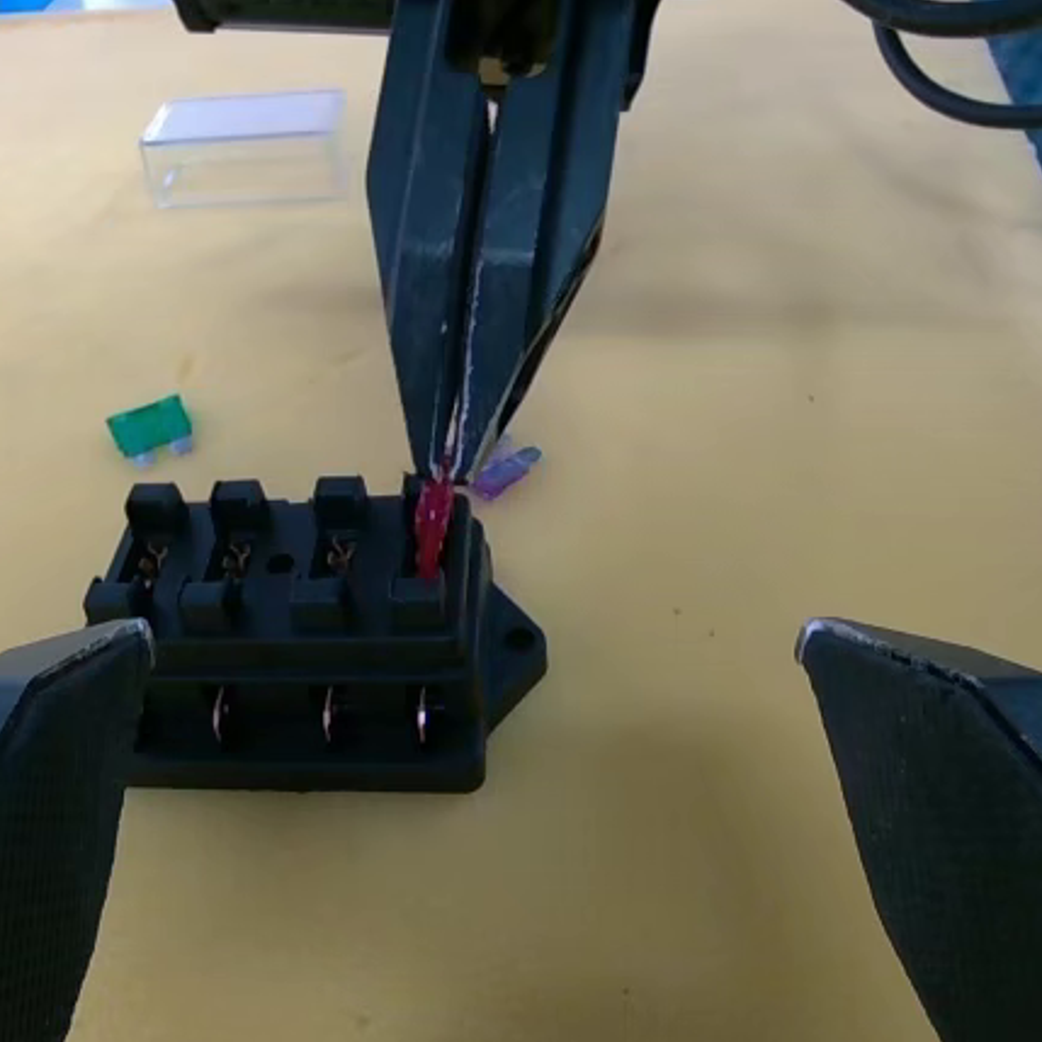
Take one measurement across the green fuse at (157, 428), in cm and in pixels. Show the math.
Real span ≈ 1.9 cm
Opposite edges: (115, 443), (191, 417)
Apparent span = √((191 − 115)² + (443 − 417)²) = 80 px
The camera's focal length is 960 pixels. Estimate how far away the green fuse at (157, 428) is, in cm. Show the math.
Distance from the camera = focal length × real span ÷ apparent span = 960 × 1.9 ÷ 80 = 22.8 cm
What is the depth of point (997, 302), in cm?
22.7
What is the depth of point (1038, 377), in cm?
20.6
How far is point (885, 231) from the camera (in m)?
0.255
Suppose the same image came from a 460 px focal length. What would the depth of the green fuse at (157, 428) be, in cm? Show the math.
Distance from the camera = focal length × real span ÷ apparent span = 460 × 1.9 ÷ 80 = 10.9 cm
